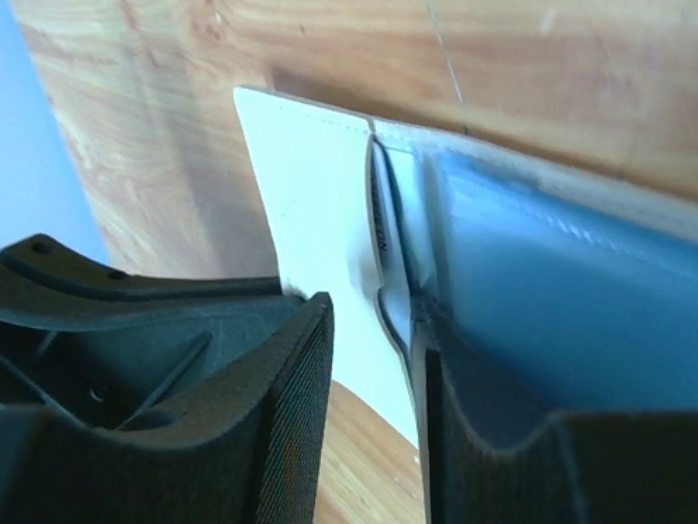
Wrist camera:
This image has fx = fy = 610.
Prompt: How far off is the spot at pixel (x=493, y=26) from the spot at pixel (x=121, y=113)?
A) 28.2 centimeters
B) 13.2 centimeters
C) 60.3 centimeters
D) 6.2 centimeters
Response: A

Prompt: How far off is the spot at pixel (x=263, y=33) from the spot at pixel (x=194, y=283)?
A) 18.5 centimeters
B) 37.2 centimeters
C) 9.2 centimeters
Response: C

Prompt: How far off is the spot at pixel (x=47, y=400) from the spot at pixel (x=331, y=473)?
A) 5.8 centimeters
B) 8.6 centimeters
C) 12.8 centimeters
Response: C

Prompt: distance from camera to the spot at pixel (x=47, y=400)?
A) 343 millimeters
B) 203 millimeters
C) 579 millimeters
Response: B

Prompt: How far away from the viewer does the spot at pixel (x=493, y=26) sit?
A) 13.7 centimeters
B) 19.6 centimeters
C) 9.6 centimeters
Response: C

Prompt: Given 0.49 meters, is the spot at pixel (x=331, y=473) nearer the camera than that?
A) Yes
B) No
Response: A

